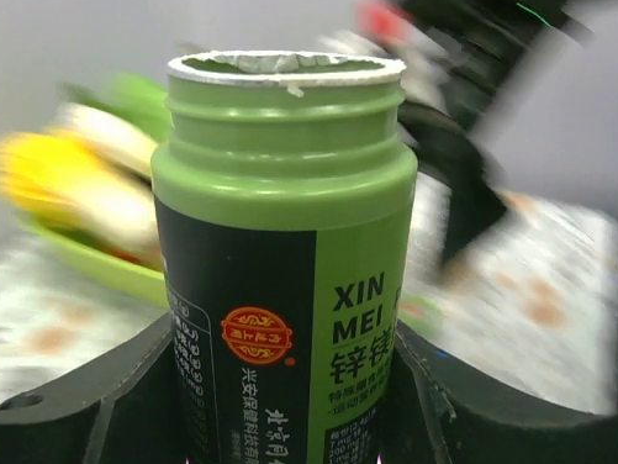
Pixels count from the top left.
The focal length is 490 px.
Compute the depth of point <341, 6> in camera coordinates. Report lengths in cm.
70.7

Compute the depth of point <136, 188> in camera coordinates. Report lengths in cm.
52.1

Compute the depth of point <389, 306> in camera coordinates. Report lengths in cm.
9.0

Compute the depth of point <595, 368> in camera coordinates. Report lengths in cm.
47.0

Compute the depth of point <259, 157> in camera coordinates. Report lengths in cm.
7.2

